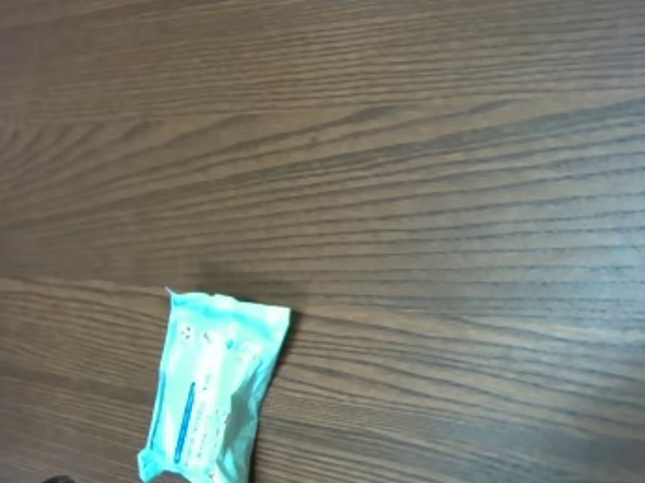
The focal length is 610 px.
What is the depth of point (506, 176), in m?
0.33
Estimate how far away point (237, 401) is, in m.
0.36
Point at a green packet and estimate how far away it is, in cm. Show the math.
Position in the image: (226, 332)
Opposite edges: (157, 392), (257, 413)
Apparent span = sqrt((257 - 157)^2 + (413 - 392)^2) = 102 px
Physical span: about 6.3 cm
Distance from the camera = focal length * physical span / apparent span = 610 * 6.3 / 102 = 37.7 cm
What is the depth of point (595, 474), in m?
0.30
